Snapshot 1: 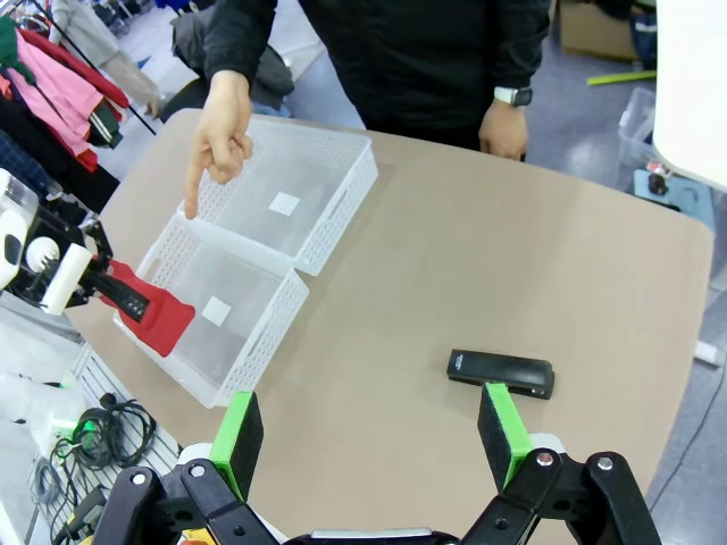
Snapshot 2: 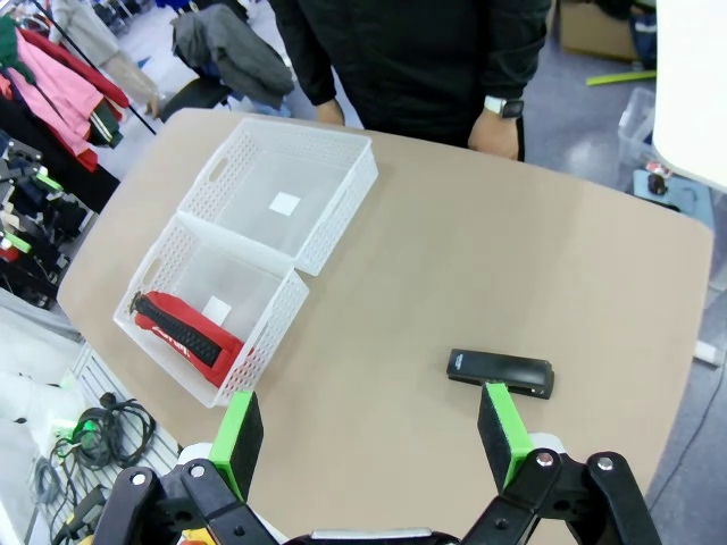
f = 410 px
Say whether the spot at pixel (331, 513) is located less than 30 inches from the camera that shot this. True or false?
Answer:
true
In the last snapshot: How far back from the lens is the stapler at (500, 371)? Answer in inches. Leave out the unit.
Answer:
15.8
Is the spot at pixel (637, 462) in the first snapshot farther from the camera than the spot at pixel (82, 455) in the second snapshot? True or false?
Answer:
false
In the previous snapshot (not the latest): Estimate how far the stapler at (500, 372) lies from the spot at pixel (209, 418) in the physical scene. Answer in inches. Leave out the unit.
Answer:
16.1
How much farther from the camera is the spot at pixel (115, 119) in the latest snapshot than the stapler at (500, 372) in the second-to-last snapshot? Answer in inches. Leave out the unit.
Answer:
49.6
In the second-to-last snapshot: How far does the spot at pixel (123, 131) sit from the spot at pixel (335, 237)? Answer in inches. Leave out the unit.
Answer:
131.9
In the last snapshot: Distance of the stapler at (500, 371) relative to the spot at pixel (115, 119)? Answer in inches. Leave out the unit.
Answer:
80.8
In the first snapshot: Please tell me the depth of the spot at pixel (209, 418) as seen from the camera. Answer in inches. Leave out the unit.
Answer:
21.7
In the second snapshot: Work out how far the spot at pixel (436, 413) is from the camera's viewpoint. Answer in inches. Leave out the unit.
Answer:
17.9
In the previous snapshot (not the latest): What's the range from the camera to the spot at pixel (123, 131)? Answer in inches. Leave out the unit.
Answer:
116.5
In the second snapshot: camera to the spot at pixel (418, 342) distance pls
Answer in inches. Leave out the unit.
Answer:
19.6
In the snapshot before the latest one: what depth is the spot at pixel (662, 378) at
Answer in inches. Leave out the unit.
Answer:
14.8
